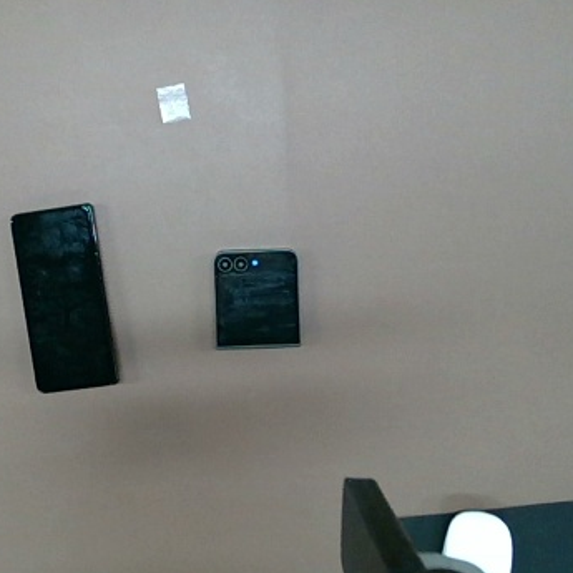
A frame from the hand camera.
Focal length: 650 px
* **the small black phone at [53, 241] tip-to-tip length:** 15 cm
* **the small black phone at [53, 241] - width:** 7 cm
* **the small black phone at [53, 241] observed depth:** 55 cm
